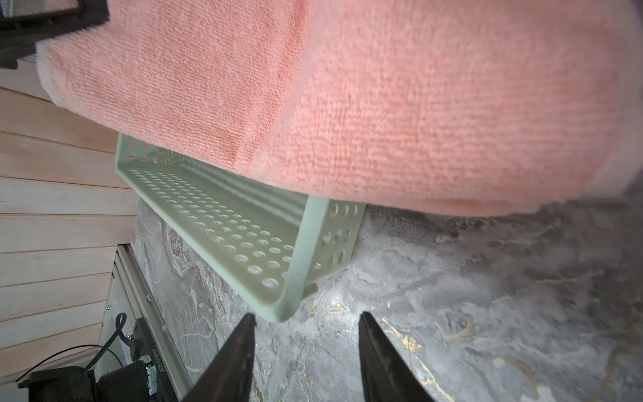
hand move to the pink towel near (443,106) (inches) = 1.5 to the right, then 3.2 up, then 0.1 forward
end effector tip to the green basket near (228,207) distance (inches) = 6.2
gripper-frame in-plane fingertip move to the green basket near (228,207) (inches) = 3.0 to the left, then 0.8 down
